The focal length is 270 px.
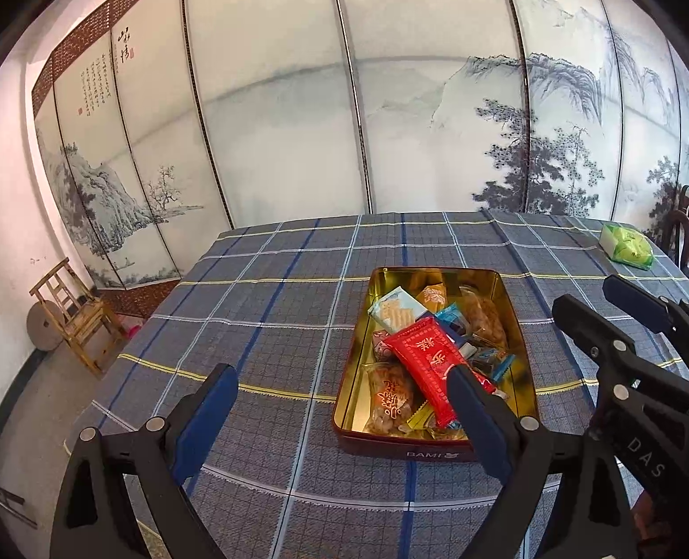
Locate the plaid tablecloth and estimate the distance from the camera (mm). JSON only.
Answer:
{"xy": [254, 309], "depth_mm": 416}

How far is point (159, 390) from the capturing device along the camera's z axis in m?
0.29

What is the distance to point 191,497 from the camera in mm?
172

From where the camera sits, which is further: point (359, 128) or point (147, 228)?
point (147, 228)

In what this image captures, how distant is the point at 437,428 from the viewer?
200mm

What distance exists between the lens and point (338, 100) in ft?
2.11

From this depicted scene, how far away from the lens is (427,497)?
0.546 feet

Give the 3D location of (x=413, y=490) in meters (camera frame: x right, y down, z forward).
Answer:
(0.059, 0.177, 0.174)

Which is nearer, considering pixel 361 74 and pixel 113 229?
pixel 361 74

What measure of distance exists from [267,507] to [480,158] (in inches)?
34.28

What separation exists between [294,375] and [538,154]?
2.829ft

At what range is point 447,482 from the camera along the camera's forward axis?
17.4 cm

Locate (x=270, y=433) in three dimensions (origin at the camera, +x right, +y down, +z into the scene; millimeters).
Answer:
(-75, 156, 239)

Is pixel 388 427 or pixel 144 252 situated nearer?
pixel 388 427

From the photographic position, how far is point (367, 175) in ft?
2.50

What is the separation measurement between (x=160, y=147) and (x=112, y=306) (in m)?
1.32

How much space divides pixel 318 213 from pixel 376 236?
0.35 metres

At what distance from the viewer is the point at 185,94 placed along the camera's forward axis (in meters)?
0.65
